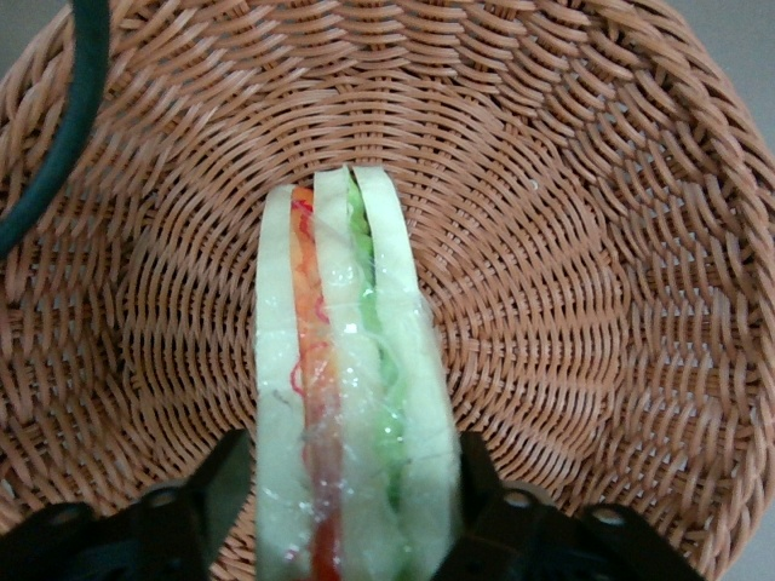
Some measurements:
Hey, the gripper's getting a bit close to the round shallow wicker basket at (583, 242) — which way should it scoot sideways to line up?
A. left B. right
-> B.
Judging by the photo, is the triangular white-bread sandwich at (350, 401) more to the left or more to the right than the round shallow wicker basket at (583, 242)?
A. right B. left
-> B.
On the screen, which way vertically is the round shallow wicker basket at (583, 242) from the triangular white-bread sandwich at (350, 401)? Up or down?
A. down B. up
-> B.
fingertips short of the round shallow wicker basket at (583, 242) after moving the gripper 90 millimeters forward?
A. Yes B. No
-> B.
